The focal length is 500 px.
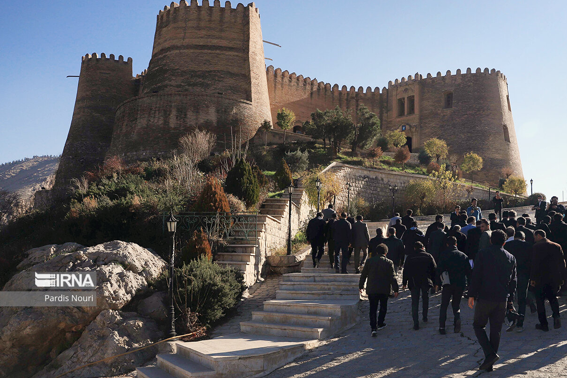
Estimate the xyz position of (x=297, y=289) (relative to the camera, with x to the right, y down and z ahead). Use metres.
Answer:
(0.24, 1.80, 8.97)

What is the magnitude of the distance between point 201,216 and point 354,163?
1487cm

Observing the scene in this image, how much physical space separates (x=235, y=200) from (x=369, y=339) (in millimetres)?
7472

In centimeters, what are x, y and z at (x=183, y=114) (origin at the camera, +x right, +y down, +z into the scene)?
(-519, -388, 2585)

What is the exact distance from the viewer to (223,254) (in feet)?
36.6

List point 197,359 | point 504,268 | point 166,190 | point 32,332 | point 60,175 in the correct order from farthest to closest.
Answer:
point 60,175
point 166,190
point 32,332
point 197,359
point 504,268

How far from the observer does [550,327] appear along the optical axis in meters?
6.37

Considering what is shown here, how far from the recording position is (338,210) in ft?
61.8

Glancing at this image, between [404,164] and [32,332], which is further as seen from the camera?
[404,164]

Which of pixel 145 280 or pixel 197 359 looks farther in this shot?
pixel 145 280

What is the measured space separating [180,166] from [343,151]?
41.6 feet

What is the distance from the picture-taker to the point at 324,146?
27.9 meters

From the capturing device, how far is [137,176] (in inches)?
659

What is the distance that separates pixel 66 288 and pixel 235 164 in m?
8.12

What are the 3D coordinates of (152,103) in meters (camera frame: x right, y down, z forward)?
(-6.94, -4.54, 26.26)

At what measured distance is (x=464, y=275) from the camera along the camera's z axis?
634 centimetres

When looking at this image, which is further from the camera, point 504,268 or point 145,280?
point 145,280

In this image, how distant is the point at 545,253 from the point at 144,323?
243 inches

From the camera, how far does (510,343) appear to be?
230 inches

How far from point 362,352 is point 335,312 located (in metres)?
1.21

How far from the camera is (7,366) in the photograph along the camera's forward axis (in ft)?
28.1

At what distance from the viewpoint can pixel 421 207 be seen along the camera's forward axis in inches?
863

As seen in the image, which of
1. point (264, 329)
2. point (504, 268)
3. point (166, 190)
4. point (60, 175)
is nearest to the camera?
point (504, 268)
